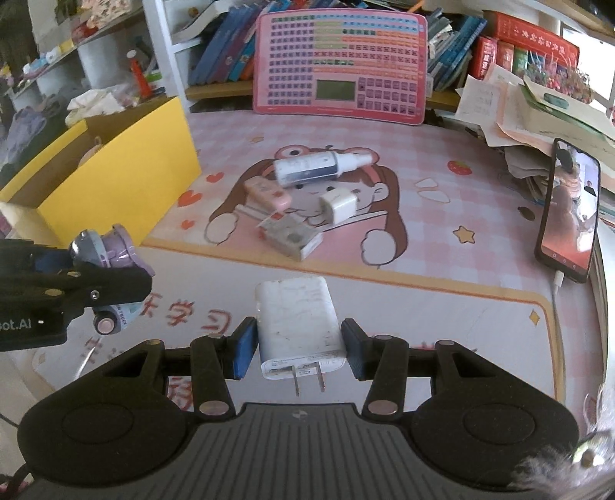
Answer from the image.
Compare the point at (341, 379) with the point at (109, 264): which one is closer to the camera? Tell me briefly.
The point at (109, 264), I think.
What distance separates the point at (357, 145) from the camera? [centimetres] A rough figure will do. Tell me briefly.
Looks like 39 cm.
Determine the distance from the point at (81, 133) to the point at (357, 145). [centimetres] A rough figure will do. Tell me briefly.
Approximately 46 cm.
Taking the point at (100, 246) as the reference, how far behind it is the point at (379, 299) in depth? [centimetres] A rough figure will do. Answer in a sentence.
My estimate is 10 cm.
